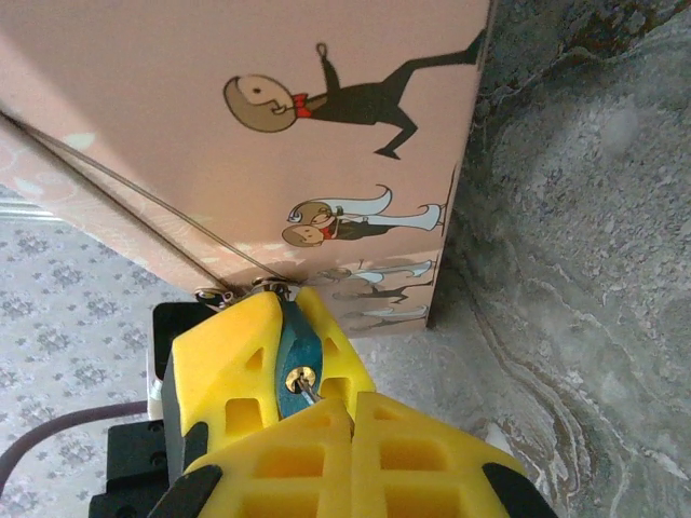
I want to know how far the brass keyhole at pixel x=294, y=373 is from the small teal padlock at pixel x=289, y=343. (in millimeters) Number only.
8
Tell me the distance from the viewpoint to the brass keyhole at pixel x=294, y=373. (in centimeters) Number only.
11.0
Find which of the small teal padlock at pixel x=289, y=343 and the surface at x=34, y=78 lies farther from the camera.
small teal padlock at pixel x=289, y=343
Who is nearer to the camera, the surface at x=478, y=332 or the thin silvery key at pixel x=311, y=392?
thin silvery key at pixel x=311, y=392
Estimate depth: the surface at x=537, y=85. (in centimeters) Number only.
15.4
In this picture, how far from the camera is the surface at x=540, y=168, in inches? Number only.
6.0
